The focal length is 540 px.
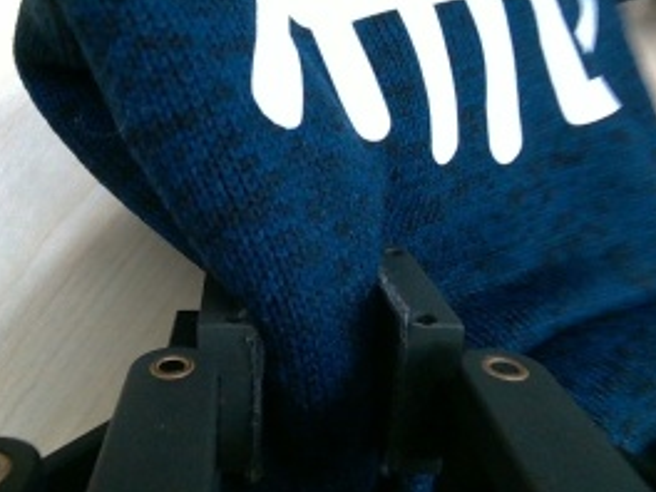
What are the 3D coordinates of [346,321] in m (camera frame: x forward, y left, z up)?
(0.085, -0.003, -0.012)

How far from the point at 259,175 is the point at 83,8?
0.111 ft

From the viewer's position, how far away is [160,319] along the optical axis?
146 millimetres

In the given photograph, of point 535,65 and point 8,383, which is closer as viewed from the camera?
point 8,383

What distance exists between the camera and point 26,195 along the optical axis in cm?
13.8

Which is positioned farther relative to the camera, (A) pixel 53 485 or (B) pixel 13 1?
(B) pixel 13 1

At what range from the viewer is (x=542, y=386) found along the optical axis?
7.2cm

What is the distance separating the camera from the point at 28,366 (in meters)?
0.129

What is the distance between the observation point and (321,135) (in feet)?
0.291

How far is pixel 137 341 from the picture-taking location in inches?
5.59

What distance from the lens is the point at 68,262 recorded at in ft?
0.455

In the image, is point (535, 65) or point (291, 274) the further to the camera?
point (535, 65)

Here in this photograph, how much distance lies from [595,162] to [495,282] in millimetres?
60

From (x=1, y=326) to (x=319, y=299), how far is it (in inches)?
3.71

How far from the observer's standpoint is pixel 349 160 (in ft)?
0.302

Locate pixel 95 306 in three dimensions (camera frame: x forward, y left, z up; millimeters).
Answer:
(139, 63, -16)

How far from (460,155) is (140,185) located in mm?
82

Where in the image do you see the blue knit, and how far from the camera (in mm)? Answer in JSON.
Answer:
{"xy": [329, 259], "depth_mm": 84}
